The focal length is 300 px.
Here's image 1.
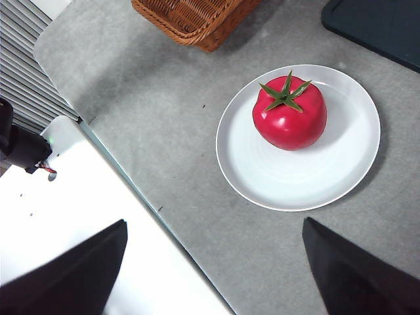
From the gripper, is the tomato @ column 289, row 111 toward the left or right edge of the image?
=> right
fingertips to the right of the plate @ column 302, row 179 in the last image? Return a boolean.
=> false
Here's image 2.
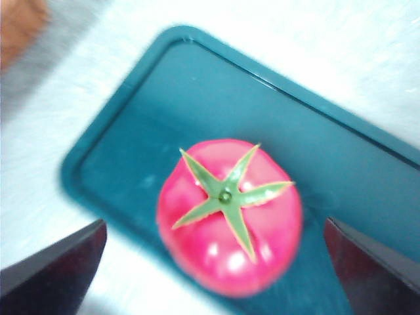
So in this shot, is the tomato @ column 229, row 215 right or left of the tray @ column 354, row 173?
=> left
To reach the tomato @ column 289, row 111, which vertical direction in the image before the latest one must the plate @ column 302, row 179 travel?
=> up
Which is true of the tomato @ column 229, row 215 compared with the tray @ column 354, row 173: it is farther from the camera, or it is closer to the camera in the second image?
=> closer
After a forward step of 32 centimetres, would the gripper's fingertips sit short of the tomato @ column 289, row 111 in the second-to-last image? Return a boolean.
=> false
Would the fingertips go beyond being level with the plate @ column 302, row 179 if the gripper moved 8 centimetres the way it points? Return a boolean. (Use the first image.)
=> false
